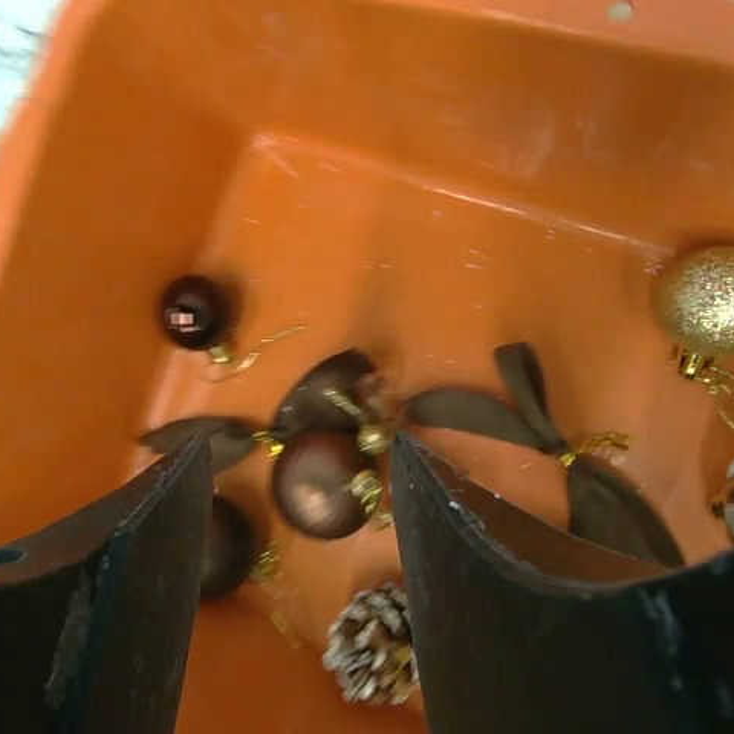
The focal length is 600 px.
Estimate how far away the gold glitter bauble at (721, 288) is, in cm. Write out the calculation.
Real size ≈ 3.7 cm
Edges: (721, 246), (721, 357)
Size in the image = 357 − 246 = 111 px
Distance = focal length × real size ÷ size in the image = 600 × 3.7 ÷ 111 = 20.0 cm
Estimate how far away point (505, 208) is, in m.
0.251
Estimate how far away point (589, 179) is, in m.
0.210
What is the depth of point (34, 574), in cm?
6.3
